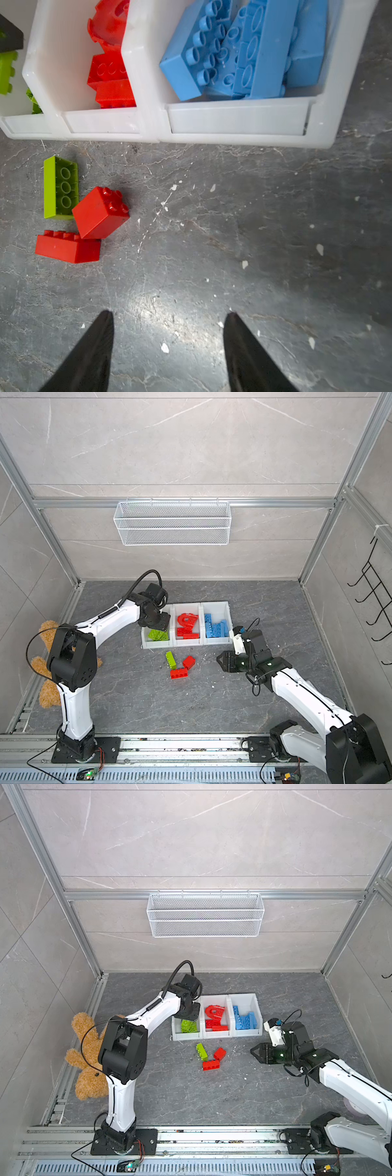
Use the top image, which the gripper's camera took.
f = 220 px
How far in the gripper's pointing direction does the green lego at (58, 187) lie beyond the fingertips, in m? 0.156 m
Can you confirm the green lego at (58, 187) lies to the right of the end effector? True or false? false
